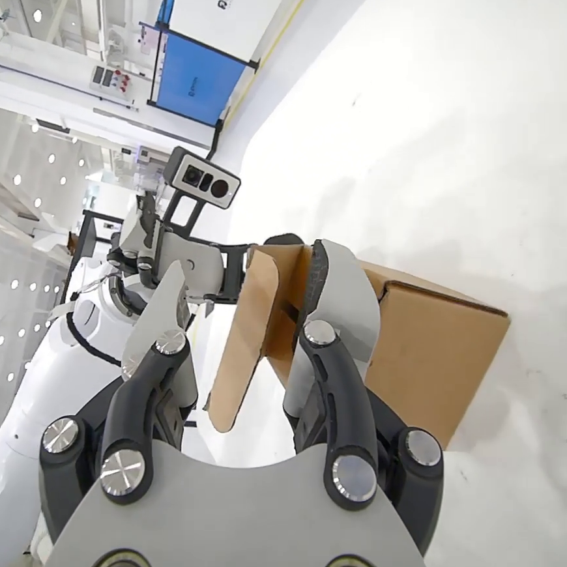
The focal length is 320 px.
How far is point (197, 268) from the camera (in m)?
0.239
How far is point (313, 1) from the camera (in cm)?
228.3
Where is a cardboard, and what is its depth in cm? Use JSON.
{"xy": [439, 339], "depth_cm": 13.5}
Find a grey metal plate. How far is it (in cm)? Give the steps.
Pixel: (225, 537)
Edge pixels: (65, 527), (403, 527)
Size in pixels = 403 - 65 = 338 px
Actual size ~ 5.7 cm
Distance from the camera = focal length * actual size / size in pixels = 320 * 5.7 / 338 = 5.4 cm
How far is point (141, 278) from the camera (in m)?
0.205
